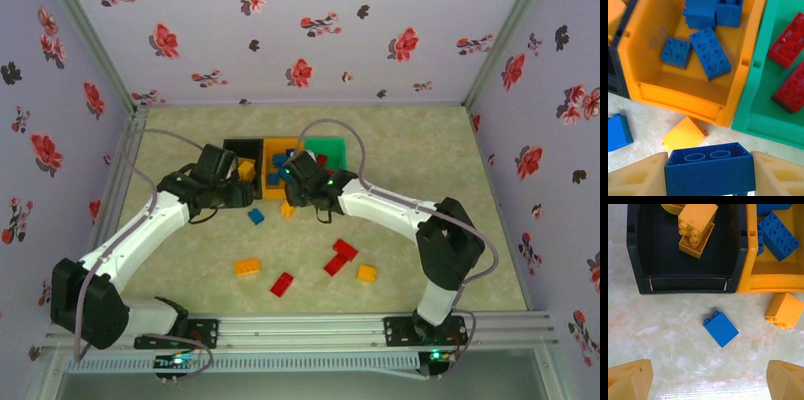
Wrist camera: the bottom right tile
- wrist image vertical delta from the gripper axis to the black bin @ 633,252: 3.6 centimeters up.
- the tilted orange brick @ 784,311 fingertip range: 17.1 centimeters.
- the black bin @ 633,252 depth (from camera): 16.6 centimeters.
